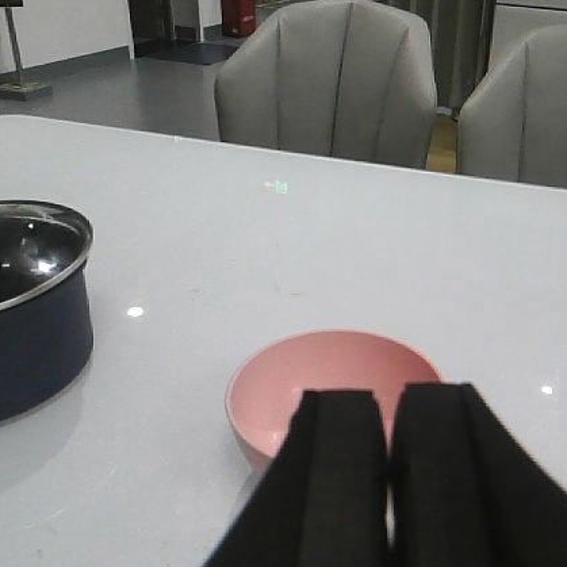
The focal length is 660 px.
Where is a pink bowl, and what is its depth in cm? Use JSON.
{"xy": [320, 360], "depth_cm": 45.6}
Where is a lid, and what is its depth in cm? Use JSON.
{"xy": [29, 245], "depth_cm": 48.6}
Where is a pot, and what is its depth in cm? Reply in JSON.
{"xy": [16, 313], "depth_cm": 42.2}
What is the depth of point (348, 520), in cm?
7.9
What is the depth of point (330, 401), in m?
0.105
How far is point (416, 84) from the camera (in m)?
1.312
